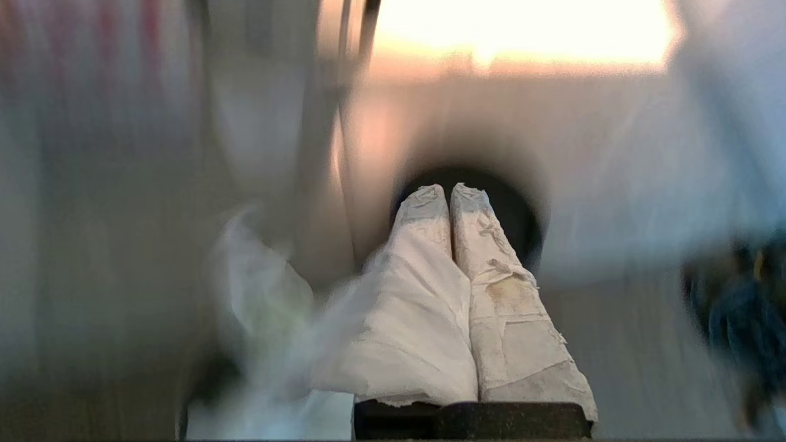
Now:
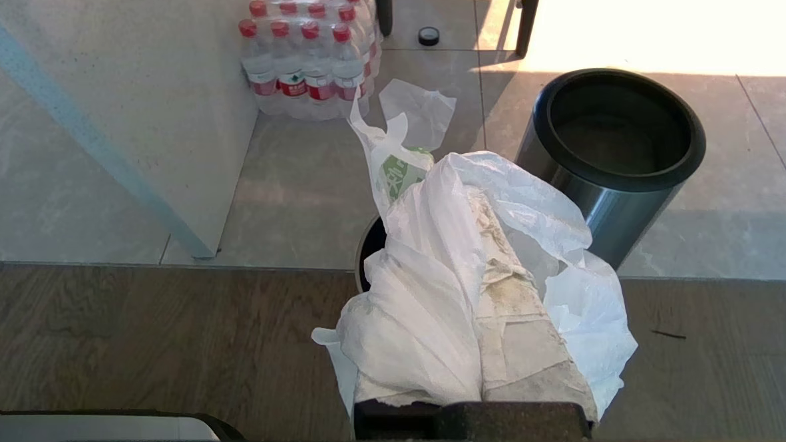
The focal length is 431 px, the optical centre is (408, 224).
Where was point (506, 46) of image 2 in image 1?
[349, 26]
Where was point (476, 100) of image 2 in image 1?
[325, 101]
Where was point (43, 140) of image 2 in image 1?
out of view
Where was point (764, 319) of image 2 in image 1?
[584, 303]
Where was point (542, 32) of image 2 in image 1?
[386, 6]
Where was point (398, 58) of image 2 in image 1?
[224, 45]
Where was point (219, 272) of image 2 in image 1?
[44, 370]
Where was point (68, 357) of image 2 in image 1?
out of view
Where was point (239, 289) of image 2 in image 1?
[78, 385]
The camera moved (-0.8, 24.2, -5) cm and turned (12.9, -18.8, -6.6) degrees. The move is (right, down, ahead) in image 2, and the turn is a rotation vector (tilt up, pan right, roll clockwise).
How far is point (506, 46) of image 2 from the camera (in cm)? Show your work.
In image 1: (349, 26)
Lens distortion: small
Corrected for the turn = (349, 26) rotated by (-12.9, 18.8, 6.6) degrees = (508, 135)
Shift in y = 135 - 46 = 89 px
Pixels from centre = 135 - 224 = -89 px
Depth = (focal length * move down - pixels from centre * move ahead) / shift = (431 * 24.2 - (-89) * (-5)) / 89 = (10430.2 - 445) / 89 = 9985.2 / 89 = 112.2 cm
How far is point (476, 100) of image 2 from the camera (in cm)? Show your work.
In image 1: (325, 101)
Lens distortion: small
Corrected for the turn = (325, 101) rotated by (-12.9, 18.8, 6.6) degrees = (477, 202)
Shift in y = 202 - 100 = 102 px
Pixels from centre = 202 - 224 = -22 px
Depth = (focal length * move down - pixels from centre * move ahead) / shift = (431 * 24.2 - (-22) * (-5)) / 102 = (10430.2 - 110) / 102 = 10320.2 / 102 = 101.2 cm
